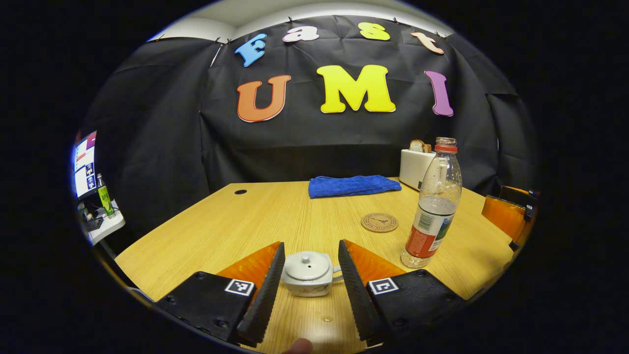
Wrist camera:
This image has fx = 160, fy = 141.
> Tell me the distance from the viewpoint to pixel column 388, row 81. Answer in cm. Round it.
53
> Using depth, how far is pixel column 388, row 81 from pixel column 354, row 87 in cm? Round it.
18
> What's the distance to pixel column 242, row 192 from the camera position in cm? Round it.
58
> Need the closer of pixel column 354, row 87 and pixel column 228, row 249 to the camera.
pixel column 228, row 249
